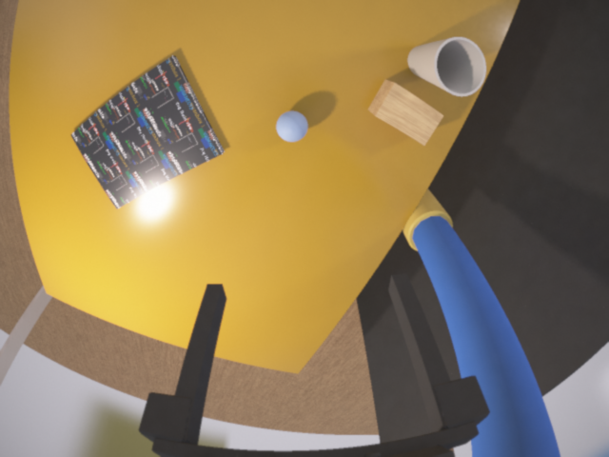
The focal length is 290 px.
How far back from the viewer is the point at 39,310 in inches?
65.56

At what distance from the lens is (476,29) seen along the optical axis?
0.299m

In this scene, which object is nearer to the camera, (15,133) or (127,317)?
(15,133)

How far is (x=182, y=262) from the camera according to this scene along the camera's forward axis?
538 mm

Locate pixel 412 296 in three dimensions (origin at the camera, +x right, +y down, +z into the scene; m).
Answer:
(0.052, 0.033, 0.129)

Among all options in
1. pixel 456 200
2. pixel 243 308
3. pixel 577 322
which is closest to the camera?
pixel 577 322

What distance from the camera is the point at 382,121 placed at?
1.282 ft

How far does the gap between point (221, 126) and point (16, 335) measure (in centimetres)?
253.9

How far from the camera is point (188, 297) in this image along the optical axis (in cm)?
59.6

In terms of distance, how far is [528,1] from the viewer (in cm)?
47.3

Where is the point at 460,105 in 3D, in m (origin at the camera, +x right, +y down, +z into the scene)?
(0.240, -0.190, 0.370)

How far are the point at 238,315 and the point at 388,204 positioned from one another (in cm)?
41.2

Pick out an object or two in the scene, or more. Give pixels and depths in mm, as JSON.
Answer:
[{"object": "book", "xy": [147, 134], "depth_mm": 381}, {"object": "block", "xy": [405, 111], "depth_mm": 339}, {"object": "cup", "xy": [452, 65], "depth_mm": 300}, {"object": "ball", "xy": [291, 126], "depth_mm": 355}]

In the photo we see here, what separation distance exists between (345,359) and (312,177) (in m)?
2.374

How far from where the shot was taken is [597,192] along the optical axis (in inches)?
12.44

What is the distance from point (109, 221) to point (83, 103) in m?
0.236

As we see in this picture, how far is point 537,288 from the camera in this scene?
413 mm
